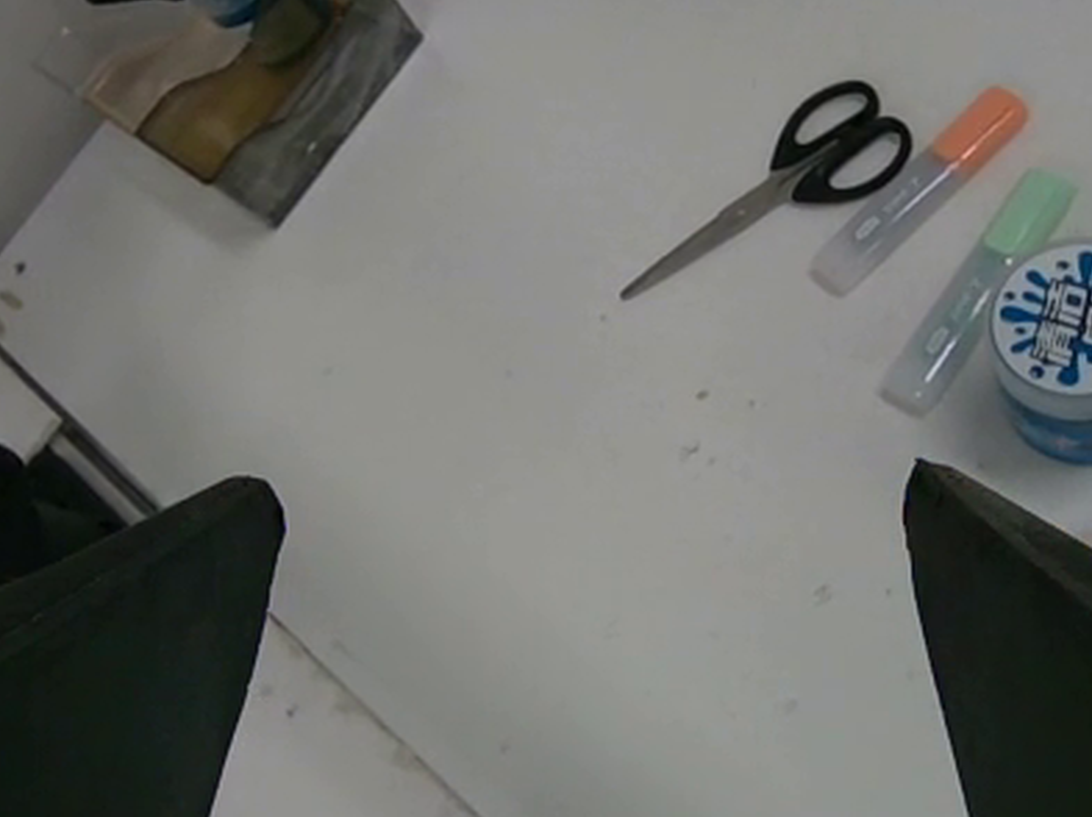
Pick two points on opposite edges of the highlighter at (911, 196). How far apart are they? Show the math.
Physical span ≈ 12.1 cm
Edge pixels: (821, 285), (1016, 95)
Span in pixels = sqrt((1016 - 821)^2 + (285 - 95)^2) = 272 px
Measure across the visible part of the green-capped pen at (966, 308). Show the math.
Physical span ≈ 12.0 cm
Edge pixels: (898, 408), (1057, 176)
Span in pixels = sqrt((1057 - 898)^2 + (408 - 176)^2) = 281 px
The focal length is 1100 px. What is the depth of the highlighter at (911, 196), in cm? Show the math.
Distance from the camera = focal length * physical span / span in pixels = 1100 * 12.1 / 272 = 48.9 cm
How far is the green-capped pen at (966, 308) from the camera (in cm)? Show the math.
Distance from the camera = focal length * physical span / span in pixels = 1100 * 12.0 / 281 = 47.0 cm
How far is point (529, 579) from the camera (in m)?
0.50
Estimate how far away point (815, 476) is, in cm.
46.8
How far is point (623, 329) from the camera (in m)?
0.54
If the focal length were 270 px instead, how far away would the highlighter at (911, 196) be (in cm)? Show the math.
Distance from the camera = focal length * physical span / span in pixels = 270 * 12.1 / 272 = 12.0 cm
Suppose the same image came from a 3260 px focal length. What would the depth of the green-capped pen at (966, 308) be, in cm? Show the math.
Distance from the camera = focal length * physical span / span in pixels = 3260 * 12.0 / 281 = 139.2 cm
